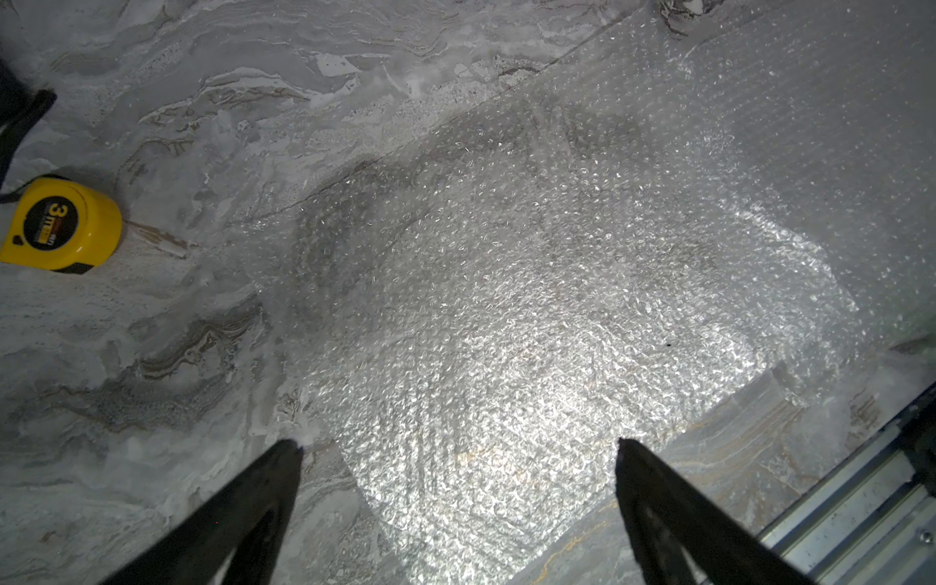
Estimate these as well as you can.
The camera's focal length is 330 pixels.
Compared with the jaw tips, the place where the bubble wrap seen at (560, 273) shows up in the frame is higher.
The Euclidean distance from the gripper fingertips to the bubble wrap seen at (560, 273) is 8 inches.
